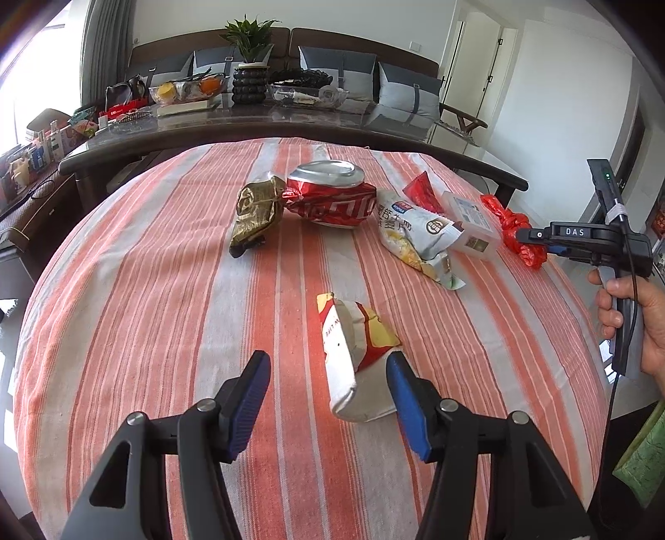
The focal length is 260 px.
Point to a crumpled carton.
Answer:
[353, 353]

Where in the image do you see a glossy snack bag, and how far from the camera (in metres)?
[416,233], 0.190 metres

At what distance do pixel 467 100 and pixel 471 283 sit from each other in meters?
3.322

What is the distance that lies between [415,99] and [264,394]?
2171mm

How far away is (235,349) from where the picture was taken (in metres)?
0.136

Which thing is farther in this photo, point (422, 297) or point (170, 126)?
point (170, 126)

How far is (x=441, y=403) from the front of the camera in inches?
2.91

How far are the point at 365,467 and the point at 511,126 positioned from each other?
3.086 m

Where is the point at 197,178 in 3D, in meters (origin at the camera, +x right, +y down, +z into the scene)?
(-0.159, -0.133, 0.261)

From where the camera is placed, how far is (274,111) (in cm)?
49.4

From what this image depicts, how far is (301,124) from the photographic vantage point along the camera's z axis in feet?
1.355

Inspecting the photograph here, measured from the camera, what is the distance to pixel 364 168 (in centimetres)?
34.5

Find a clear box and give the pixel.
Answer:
[470,224]

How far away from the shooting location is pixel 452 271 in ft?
0.718

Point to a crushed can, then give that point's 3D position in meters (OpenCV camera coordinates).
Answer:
(333,200), at (0.004, -0.070, 0.195)

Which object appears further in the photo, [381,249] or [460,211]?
[460,211]

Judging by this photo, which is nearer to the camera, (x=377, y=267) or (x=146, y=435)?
(x=146, y=435)

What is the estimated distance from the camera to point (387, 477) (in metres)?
0.099

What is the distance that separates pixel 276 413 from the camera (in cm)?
11.6

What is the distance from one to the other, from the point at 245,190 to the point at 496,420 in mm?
229

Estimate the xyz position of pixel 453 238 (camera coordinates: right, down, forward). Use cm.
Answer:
(9.4, -3.6, 17.1)
